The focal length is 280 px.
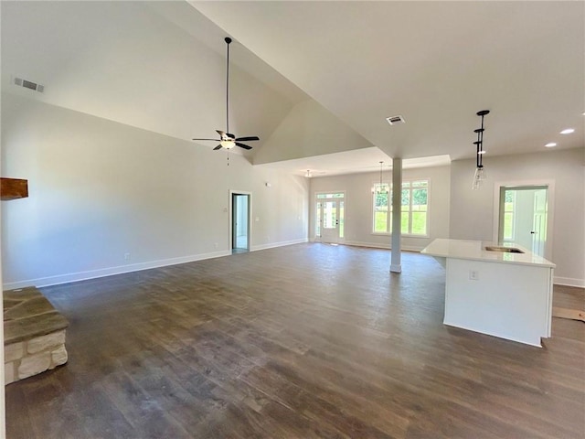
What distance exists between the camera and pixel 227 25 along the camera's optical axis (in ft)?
7.16

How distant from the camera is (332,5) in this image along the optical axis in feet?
6.44

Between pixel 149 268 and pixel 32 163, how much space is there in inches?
111

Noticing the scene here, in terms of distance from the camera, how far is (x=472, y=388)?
243 centimetres

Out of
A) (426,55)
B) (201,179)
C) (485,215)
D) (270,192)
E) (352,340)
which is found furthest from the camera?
(270,192)

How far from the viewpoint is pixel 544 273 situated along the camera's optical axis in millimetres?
3070

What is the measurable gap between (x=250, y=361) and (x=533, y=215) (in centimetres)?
681

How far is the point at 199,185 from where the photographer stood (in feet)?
24.3

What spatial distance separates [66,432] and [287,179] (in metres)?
9.25

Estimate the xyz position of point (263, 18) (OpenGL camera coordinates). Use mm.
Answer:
(-213, 1482, -2094)

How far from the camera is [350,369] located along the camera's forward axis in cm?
267

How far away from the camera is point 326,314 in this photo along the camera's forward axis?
12.7ft

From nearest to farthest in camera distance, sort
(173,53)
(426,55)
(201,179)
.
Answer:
(426,55) < (173,53) < (201,179)

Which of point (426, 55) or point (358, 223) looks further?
point (358, 223)

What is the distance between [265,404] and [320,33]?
2959 millimetres

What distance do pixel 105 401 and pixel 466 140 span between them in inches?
228

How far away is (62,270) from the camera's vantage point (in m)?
5.14

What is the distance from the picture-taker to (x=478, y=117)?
3.69 m

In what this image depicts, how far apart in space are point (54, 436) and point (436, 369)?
311 centimetres

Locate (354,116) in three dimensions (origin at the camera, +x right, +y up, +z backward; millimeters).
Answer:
(818, 1363, -3756)

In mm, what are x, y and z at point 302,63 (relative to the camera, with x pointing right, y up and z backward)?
(88, 1430, -2600)

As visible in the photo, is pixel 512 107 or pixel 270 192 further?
pixel 270 192

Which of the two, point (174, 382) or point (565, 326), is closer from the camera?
point (174, 382)
